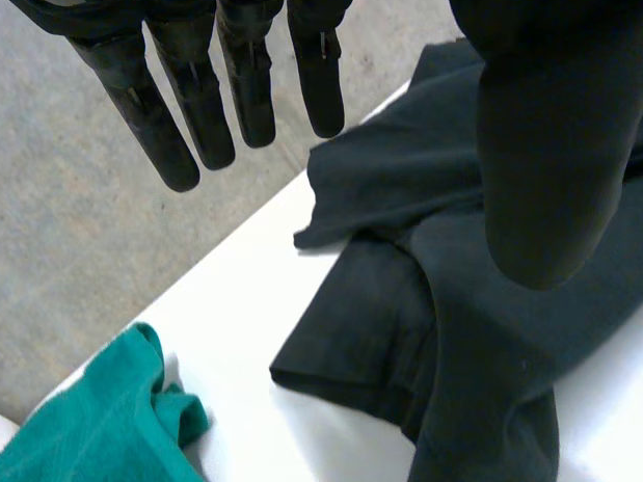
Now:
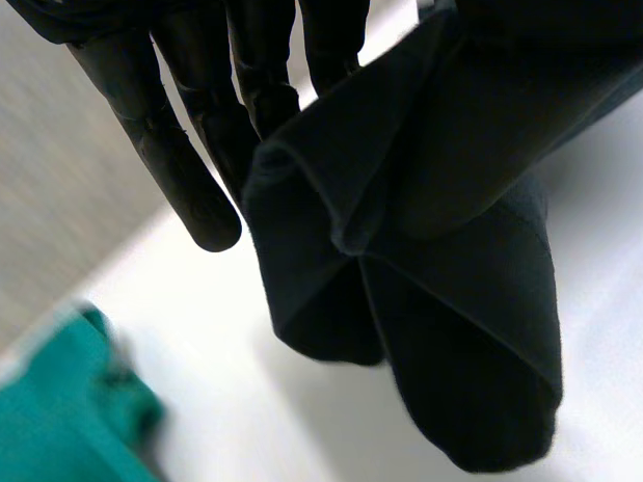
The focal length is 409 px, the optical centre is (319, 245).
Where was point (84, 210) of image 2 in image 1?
[139, 241]
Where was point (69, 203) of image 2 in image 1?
[126, 234]
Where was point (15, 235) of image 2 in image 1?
[78, 261]
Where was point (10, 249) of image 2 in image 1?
[74, 274]
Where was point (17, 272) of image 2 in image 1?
[77, 296]
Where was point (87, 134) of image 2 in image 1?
[146, 174]
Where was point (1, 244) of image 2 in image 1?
[67, 270]
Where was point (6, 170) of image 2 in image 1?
[77, 205]
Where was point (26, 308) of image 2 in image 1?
[82, 329]
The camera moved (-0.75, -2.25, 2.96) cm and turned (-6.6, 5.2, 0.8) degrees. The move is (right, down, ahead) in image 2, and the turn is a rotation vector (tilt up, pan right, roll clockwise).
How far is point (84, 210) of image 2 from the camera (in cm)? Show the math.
Match in image 1: (139, 241)
Lens distortion: small
Without the rotation = (139, 241) rotated by (6.6, -5.2, -0.8) degrees = (91, 195)
Shift in y = 195 - 210 = -15 px
Pixels from centre = 195 - 245 = -50 px
Depth = (focal length · move down - pixels from centre · move ahead) / shift = (409 · (-2.25) - (-50) · 2.96) / (-15) = (-920.25 - (-148)) / (-15) = -772.25 / (-15) = 51.5 cm
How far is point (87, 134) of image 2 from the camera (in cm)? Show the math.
Match in image 1: (146, 174)
Lens distortion: small
Without the rotation = (146, 174) rotated by (6.6, -5.2, -0.8) degrees = (93, 123)
Shift in y = 123 - 134 = -11 px
Pixels from centre = 123 - 245 = -122 px
Depth = (focal length · move down - pixels from centre · move ahead) / shift = (409 · (-2.25) - (-122) · 2.96) / (-11) = (-920.25 - (-361.12)) / (-11) = -559.13 / (-11) = 50.8 cm
